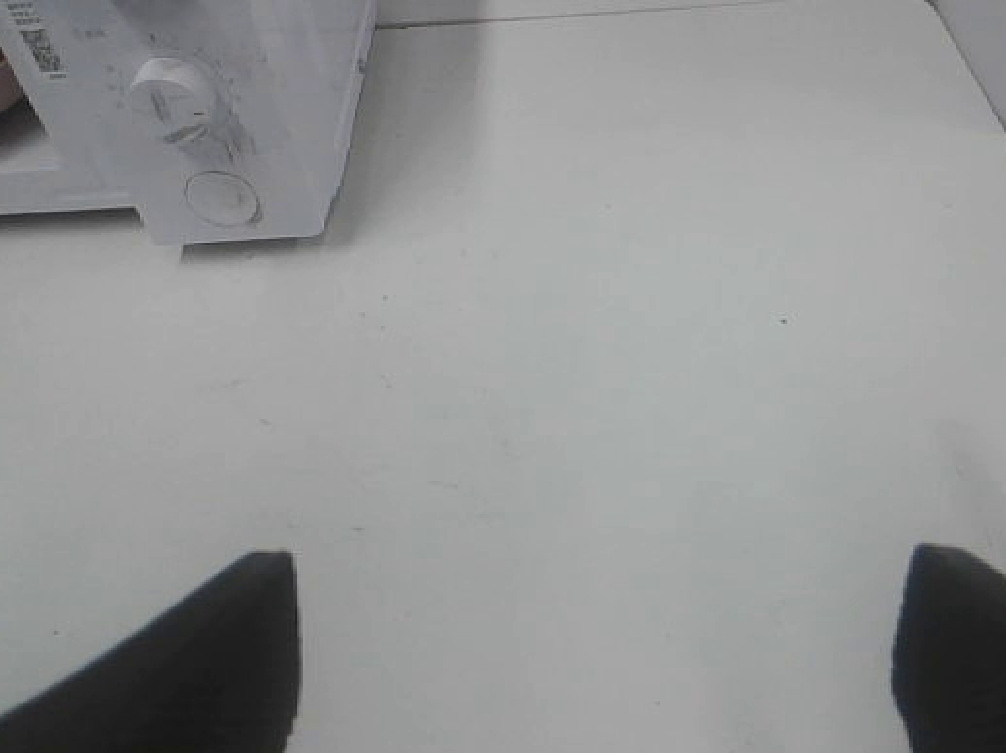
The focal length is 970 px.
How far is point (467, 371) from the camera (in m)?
0.48
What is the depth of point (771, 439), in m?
0.45
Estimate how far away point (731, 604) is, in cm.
39.1
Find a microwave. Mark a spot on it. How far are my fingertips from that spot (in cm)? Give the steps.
Where the fingertips would meet: pixel (599, 617), depth ≈ 12.0 cm
Microwave: pixel (232, 72), depth ≈ 45.2 cm
Forward = object depth − fingertip depth = 45.2 − 12.0 = 33.2 cm
Right of the fingertips ≈ -16.9 cm
Down from the fingertips ≈ -16.7 cm
Straight-line distance = √(forward² + right² + down²) = √(33.2² + (-16.9)² + (-16.7)²) = 40.8 cm
